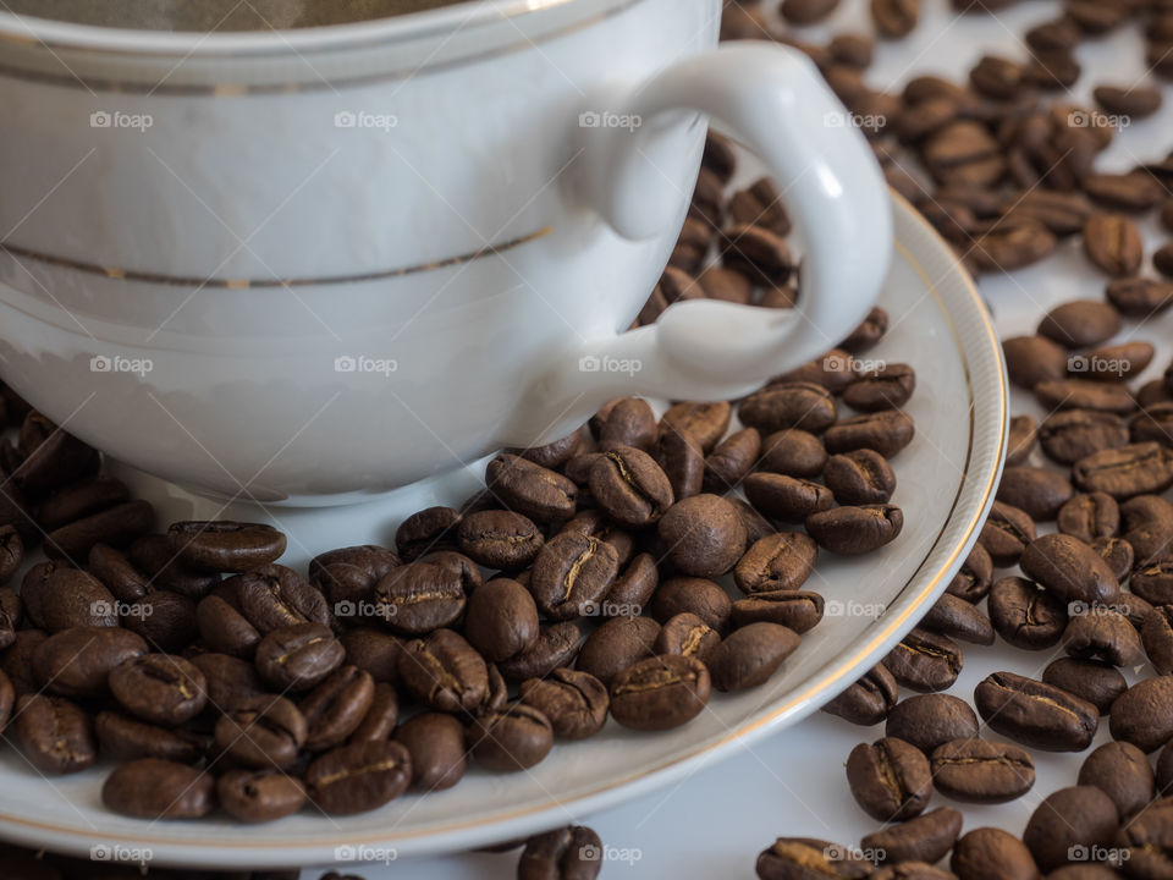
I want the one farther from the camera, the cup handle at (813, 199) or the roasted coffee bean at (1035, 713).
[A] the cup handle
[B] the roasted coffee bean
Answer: [B]
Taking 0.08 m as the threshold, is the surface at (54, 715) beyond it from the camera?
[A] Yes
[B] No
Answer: [A]
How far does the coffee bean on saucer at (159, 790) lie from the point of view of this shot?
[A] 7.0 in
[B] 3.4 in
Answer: [A]
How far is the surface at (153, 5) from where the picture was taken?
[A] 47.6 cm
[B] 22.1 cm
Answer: [B]
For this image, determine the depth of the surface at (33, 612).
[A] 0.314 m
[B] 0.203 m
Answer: [B]
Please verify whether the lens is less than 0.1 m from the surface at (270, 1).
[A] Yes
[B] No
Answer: [B]
